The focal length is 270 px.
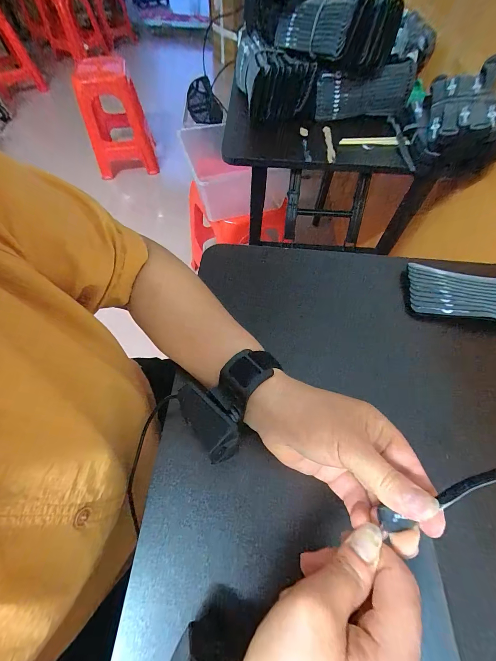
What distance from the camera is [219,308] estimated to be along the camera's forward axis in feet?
0.911

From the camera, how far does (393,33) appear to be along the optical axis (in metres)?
0.484

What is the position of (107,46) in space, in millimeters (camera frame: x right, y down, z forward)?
(-955, -1925, 1852)

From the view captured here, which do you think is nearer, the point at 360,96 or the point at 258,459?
the point at 258,459

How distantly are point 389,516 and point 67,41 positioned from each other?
9.618 ft

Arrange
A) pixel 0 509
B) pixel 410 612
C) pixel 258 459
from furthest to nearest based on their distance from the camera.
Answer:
pixel 258 459 > pixel 0 509 > pixel 410 612

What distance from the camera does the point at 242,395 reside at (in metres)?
0.222

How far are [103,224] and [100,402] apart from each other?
15.5 cm

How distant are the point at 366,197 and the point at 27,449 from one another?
27.80 inches

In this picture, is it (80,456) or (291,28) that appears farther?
(291,28)

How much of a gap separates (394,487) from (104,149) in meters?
1.926

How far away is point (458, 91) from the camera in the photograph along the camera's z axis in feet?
1.641

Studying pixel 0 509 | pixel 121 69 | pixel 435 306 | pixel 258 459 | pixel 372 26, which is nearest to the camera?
pixel 0 509

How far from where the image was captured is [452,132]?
1.461 ft

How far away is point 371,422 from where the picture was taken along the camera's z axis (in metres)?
0.209

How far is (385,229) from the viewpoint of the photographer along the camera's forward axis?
0.694 m

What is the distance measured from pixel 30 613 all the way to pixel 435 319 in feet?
1.504

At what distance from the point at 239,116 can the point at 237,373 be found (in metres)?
0.754

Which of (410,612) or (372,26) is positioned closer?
(410,612)

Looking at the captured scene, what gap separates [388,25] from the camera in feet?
1.564

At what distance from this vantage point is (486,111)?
1.463ft

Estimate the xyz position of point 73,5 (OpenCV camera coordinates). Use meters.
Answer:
(-1.105, -2.057, 1.730)

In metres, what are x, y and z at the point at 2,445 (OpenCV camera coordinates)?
(-0.150, 0.071, 0.167)
